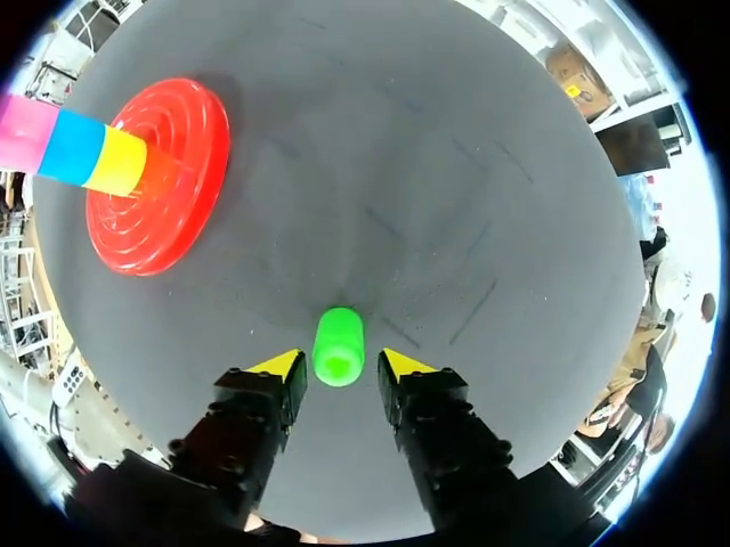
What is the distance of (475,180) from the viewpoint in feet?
0.490

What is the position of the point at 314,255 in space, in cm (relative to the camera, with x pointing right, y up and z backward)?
(-2.3, 0.6, -15.2)

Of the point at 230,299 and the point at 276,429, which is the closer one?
the point at 276,429

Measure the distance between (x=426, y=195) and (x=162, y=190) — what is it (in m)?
0.180

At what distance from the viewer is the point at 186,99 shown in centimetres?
11.5

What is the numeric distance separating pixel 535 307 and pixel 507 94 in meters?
0.194

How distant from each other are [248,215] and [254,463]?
14.1 cm

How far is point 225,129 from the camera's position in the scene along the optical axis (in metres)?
0.136

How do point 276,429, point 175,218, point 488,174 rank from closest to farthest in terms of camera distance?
1. point 276,429
2. point 175,218
3. point 488,174

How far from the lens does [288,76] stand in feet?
0.453

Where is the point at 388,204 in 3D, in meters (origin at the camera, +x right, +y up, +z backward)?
(0.024, 0.039, -0.150)

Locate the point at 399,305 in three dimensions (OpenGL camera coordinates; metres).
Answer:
(0.033, -0.026, -0.156)

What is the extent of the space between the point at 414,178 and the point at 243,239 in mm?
121

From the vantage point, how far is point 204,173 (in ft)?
0.413

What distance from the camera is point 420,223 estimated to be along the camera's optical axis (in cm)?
15.1

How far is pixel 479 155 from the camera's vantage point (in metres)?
0.148

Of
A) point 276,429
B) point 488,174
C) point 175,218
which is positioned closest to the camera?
point 276,429

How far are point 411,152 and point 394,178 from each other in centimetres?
2.4

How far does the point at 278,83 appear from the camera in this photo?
0.138 meters

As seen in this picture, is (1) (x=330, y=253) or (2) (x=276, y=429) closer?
(2) (x=276, y=429)

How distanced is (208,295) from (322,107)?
6.16 inches

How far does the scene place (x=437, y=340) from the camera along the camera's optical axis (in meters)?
0.159
